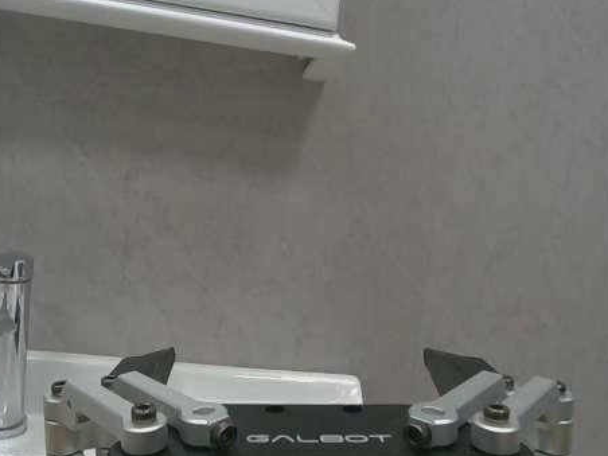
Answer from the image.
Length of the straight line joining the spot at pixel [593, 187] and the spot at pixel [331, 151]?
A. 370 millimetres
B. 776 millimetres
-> A. 370 millimetres
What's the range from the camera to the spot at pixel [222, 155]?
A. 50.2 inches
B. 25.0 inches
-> B. 25.0 inches
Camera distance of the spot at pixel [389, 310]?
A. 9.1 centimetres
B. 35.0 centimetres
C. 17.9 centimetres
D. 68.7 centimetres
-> D. 68.7 centimetres
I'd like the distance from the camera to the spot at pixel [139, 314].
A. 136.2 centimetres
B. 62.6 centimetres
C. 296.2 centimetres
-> B. 62.6 centimetres
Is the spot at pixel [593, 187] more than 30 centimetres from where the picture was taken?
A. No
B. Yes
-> B. Yes
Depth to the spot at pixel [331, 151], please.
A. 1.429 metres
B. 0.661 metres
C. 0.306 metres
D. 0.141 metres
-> B. 0.661 metres
